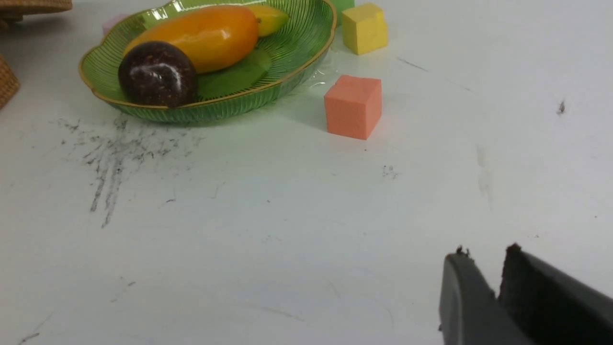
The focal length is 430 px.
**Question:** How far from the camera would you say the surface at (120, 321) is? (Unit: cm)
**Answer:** It's roughly 25.3 cm from the lens.

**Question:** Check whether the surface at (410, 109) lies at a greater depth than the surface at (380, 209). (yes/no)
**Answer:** Yes.

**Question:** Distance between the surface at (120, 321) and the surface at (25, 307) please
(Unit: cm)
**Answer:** Best guess: 6.7 cm.

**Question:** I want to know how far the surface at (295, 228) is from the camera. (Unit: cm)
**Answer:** The camera is 28.8 cm from the surface at (295, 228).

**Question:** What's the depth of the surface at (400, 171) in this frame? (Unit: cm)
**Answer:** That's 31.5 cm.

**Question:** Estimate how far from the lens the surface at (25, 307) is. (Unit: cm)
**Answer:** Around 26.8 cm.

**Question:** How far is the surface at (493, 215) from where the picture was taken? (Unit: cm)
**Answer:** The surface at (493, 215) sits about 27.6 cm away.

